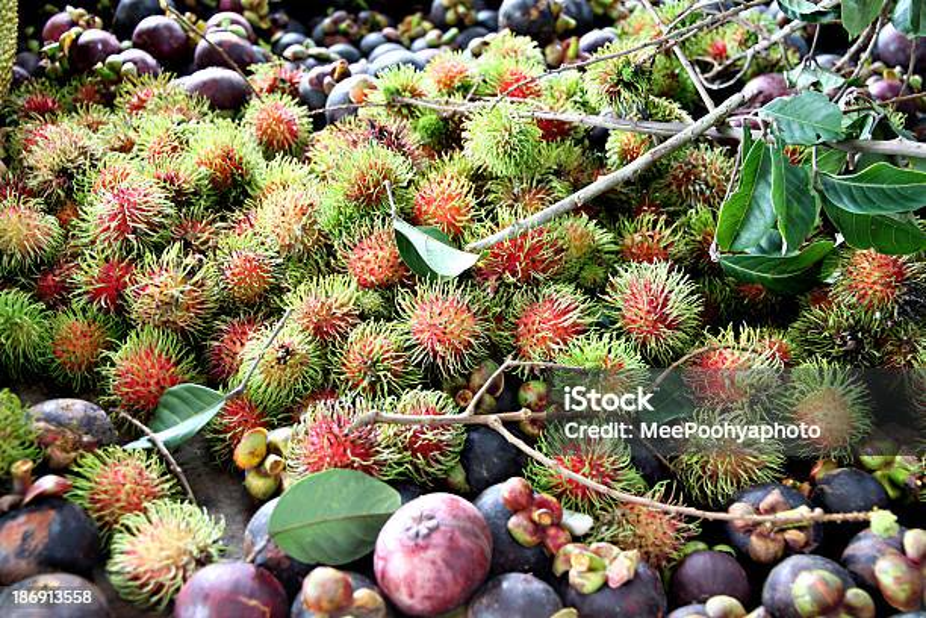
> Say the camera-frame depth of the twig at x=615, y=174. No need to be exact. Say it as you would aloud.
Eighty-one centimetres.
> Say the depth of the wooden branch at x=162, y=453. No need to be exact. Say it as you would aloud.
Seventy-five centimetres.
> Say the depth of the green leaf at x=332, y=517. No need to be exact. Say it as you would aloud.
Sixty-seven centimetres.
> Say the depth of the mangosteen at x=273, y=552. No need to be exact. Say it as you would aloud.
Sixty-eight centimetres.
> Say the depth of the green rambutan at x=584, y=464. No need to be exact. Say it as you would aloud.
Seventy-one centimetres.
